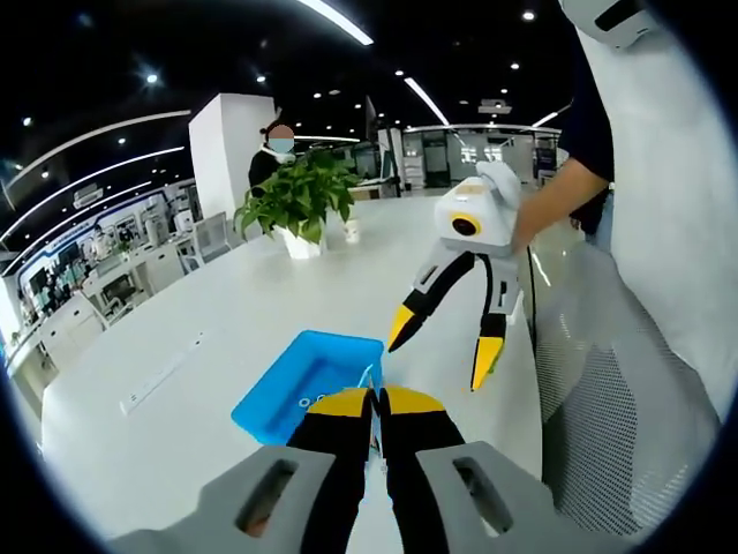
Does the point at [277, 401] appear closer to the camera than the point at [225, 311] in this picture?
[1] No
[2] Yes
2
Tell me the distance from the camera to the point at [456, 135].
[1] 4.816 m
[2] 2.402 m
1
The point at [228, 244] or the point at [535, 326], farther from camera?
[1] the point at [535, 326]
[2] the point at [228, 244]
2
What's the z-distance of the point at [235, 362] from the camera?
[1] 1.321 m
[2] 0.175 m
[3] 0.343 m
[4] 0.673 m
3
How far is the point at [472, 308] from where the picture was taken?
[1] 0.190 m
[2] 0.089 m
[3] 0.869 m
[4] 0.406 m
4
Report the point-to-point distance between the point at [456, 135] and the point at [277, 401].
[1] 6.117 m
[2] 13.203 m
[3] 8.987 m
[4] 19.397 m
1
